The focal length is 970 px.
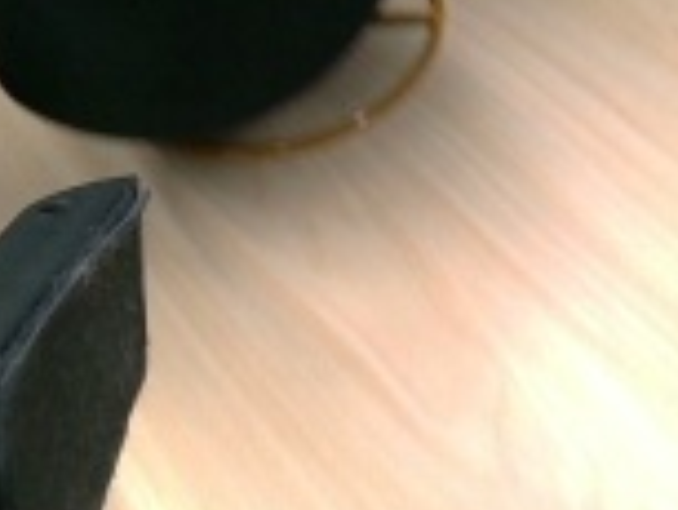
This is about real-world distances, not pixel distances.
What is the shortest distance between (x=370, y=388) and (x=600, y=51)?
6.90 inches

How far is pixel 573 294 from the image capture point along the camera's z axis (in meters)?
0.330

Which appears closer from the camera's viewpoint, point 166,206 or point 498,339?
point 498,339

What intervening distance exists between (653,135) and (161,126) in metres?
0.185

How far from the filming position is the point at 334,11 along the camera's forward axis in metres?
0.300

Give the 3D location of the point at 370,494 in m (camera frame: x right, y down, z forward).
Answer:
(0.010, 0.072, 0.302)

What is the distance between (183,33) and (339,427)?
0.134 metres

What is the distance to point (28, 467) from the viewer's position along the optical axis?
7.2cm

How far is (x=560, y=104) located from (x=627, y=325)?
10.1 cm

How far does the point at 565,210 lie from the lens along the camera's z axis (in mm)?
350

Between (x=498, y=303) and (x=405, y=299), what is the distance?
1.27 inches

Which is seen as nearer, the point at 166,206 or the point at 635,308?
the point at 635,308

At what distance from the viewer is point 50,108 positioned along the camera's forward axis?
31.4cm

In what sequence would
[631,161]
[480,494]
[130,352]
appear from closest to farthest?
[130,352] < [480,494] < [631,161]

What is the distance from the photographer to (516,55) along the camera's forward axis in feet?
1.303

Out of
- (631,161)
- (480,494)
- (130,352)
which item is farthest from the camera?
(631,161)

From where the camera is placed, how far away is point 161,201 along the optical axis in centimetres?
38.2

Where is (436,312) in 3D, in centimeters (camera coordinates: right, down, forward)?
(3.4, 1.9, 33.4)

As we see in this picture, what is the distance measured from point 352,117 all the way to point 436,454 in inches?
5.82

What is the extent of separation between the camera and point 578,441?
0.987 feet

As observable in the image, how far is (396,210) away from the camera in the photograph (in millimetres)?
361

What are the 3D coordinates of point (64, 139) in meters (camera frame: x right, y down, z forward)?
(-0.117, -0.050, 0.411)
